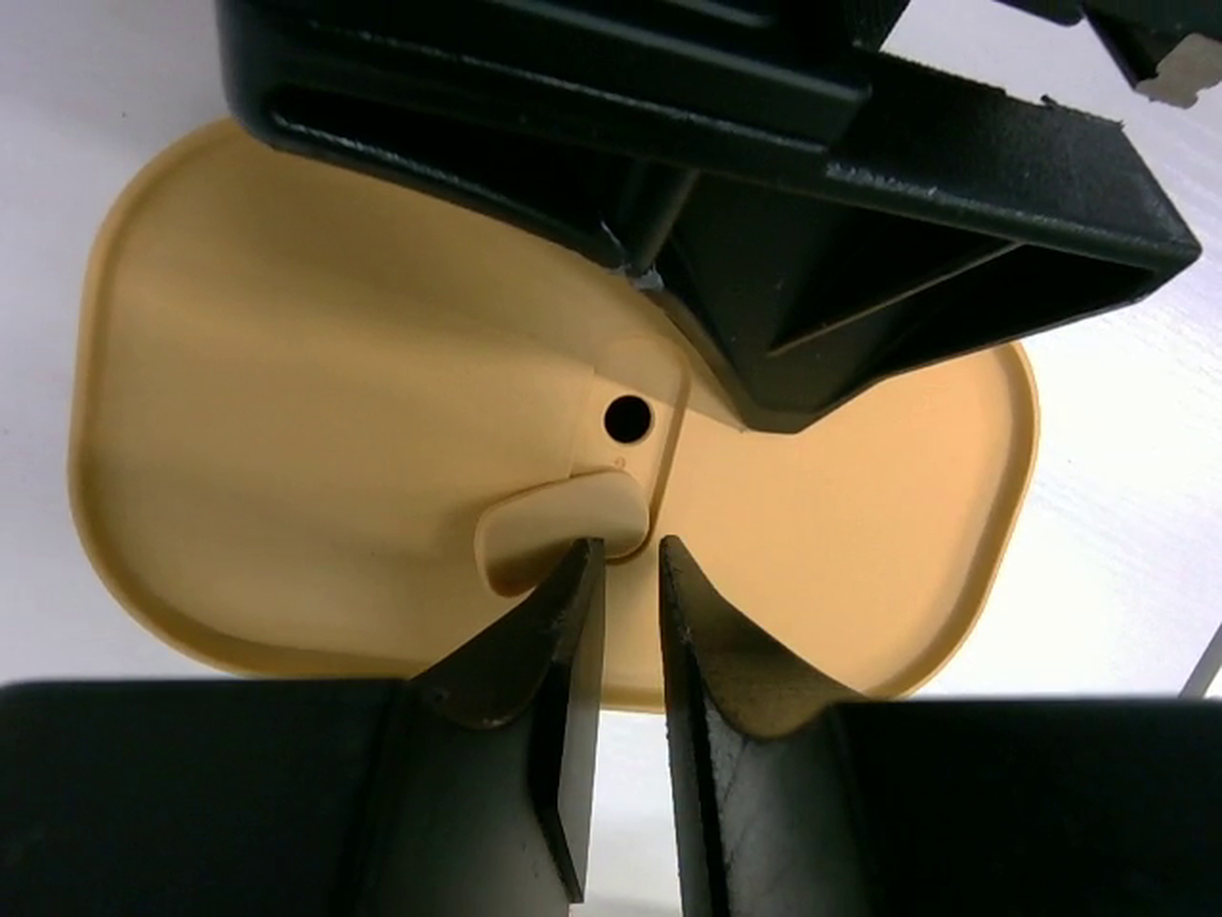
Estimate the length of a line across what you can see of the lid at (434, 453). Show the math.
Real span ≈ 18.5 cm
Edges: (81, 353), (979, 608)
Span in the image = sqrt((979 - 81)^2 + (608 - 353)^2) = 934 px
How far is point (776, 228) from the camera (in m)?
0.092
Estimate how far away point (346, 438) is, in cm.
13.2
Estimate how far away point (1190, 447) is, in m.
0.244
